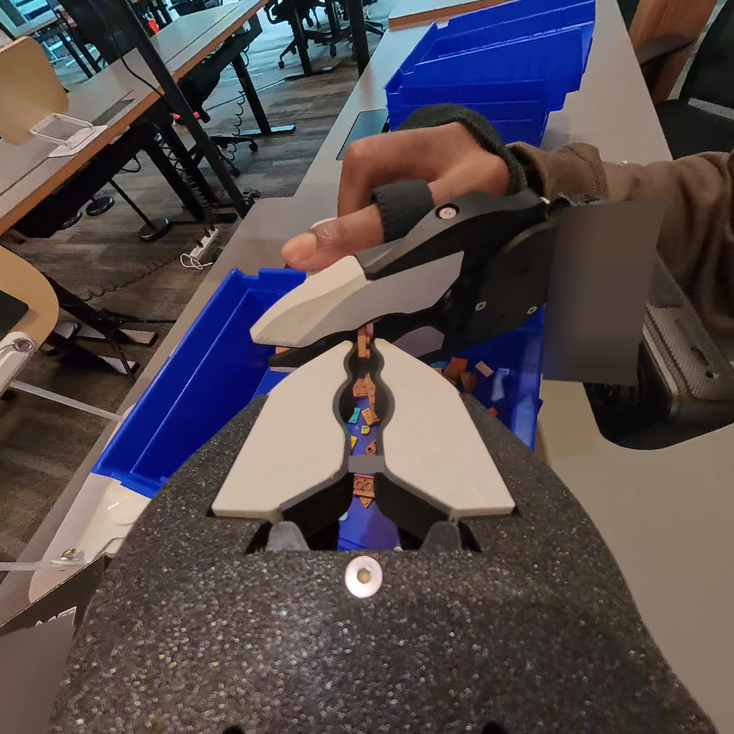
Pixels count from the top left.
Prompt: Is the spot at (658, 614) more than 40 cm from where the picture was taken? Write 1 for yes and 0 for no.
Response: 0

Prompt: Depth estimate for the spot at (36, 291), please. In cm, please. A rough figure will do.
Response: It's about 29 cm away.

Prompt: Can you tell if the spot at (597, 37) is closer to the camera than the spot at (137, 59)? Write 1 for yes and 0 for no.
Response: 1

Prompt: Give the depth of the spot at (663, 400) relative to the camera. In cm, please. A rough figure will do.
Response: I'd say 10 cm.

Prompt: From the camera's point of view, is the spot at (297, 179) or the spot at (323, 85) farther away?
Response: The spot at (323, 85) is further.

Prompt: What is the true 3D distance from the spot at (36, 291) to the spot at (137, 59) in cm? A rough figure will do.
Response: Roughly 256 cm.

